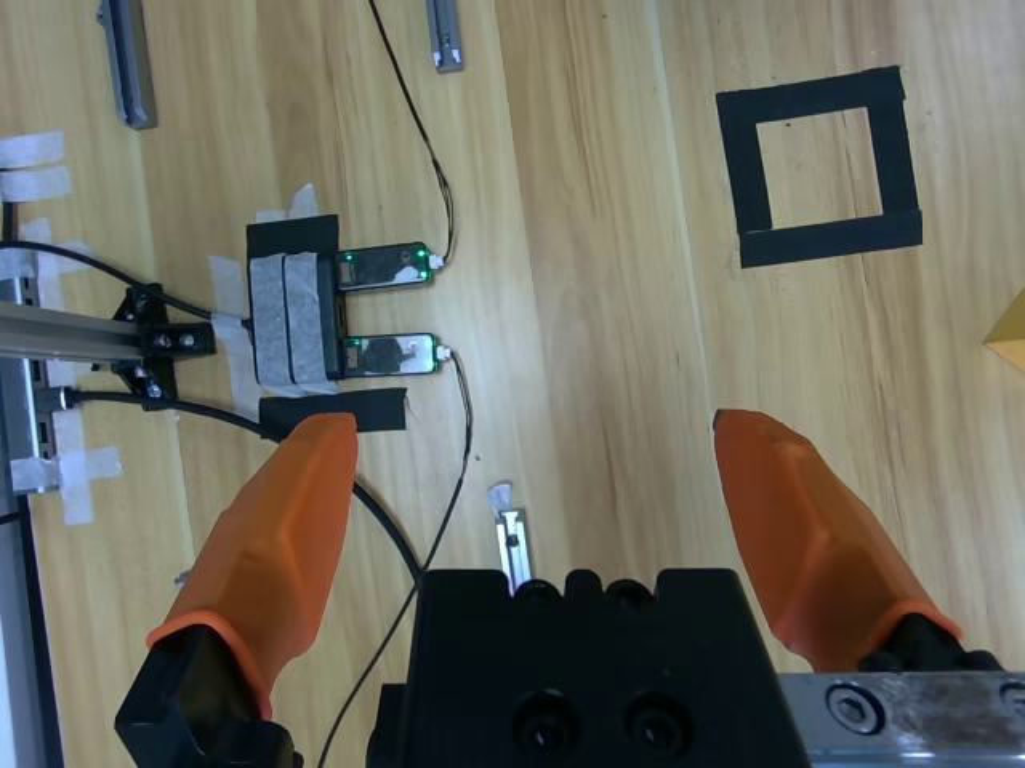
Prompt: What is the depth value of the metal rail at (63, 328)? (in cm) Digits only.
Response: 29.4

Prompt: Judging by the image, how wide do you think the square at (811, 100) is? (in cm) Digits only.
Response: 10.3

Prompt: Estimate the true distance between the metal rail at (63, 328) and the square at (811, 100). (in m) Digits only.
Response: 0.411

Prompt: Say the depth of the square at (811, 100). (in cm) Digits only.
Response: 35.4

